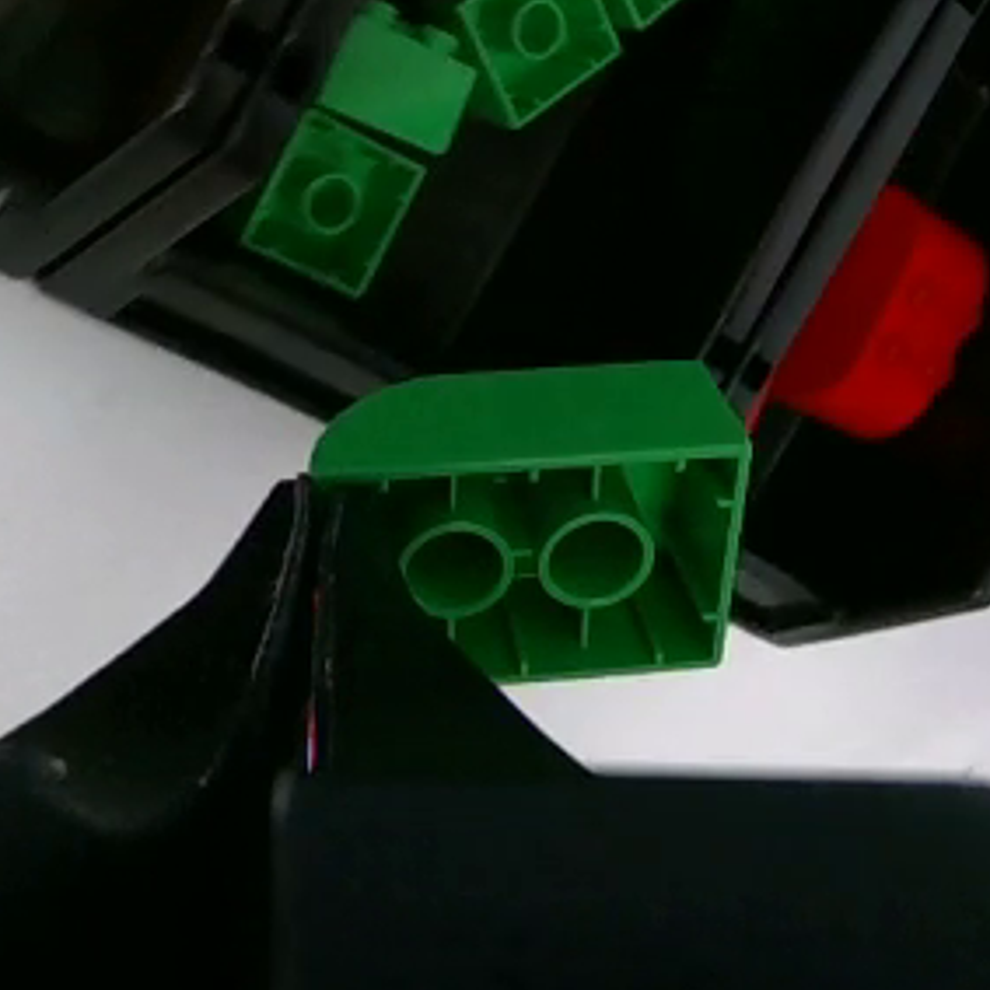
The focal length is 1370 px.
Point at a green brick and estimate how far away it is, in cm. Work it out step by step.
Pixel: (400, 85)
Opposite edges: (380, 130), (426, 28)
Size in pixels = √((426 − 380)² + (130 − 28)²) = 112 px
Physical size ≈ 2.3 cm
Distance from the camera = focal length × physical size / size in pixels = 1370 × 2.3 / 112 = 28.1 cm
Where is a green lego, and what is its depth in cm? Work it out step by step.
Pixel: (557, 505)
Opposite edges: (525, 371), (544, 675)
Size in pixels = √((544 − 525)² + (675 − 371)²) = 305 px
Physical size ≈ 3.4 cm
Distance from the camera = focal length × physical size / size in pixels = 1370 × 3.4 / 305 = 15.3 cm
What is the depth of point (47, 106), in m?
0.274
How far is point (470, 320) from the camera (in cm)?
33.6
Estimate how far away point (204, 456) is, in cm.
31.9
